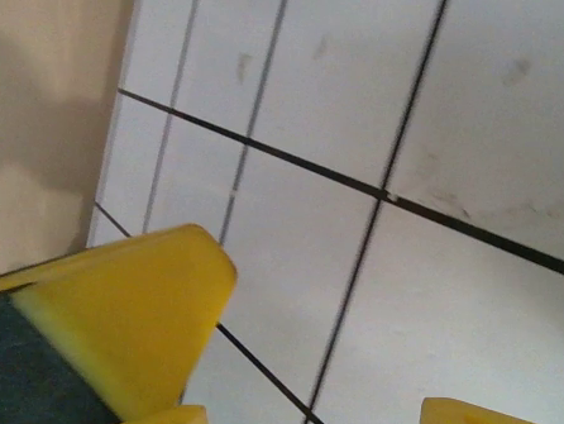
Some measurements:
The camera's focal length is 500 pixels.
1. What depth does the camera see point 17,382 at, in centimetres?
Around 8.1cm.
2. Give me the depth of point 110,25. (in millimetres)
Roughly 484mm.
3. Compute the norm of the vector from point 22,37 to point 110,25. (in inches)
Close to 3.0in.
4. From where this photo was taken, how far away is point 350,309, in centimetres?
20.0cm or so.
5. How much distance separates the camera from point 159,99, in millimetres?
That's 359mm.
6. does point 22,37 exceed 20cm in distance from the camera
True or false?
True.
